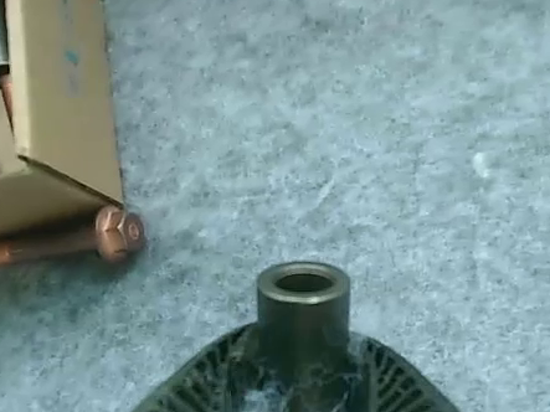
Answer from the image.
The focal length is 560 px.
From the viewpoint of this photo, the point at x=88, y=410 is 0.197 metres away.
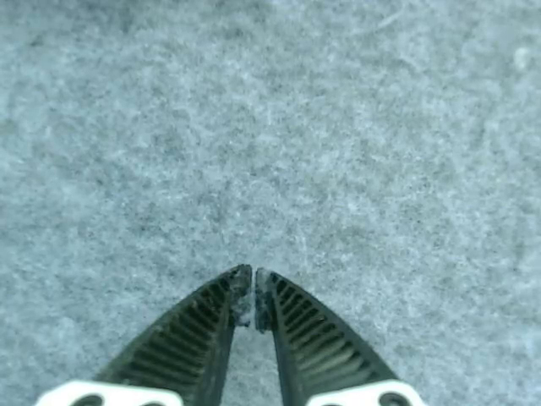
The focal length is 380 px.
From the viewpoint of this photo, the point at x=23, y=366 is 0.129 metres away.
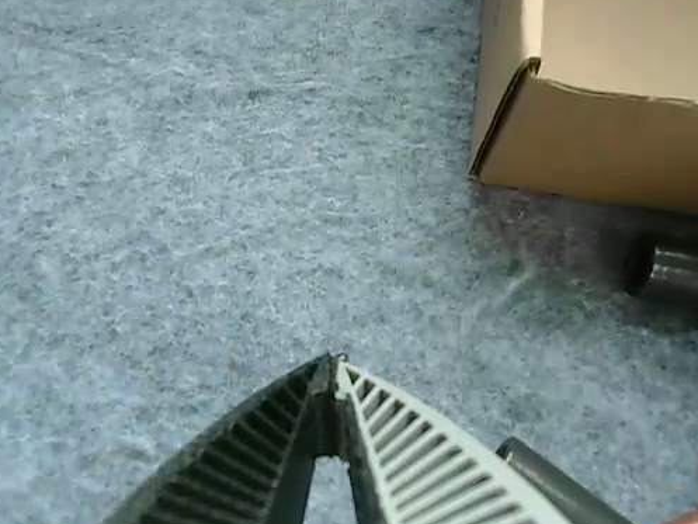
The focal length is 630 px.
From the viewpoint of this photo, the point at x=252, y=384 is 0.161 metres away.
